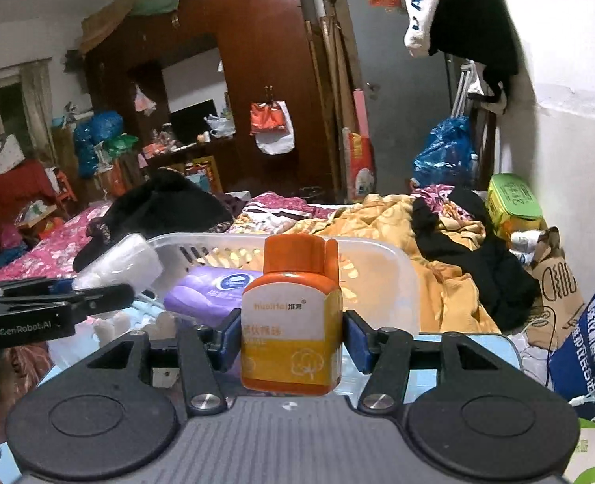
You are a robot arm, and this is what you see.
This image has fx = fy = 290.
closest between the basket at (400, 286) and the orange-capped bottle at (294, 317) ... the orange-capped bottle
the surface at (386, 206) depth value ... 1.09 meters
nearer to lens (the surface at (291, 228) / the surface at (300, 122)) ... the surface at (291, 228)
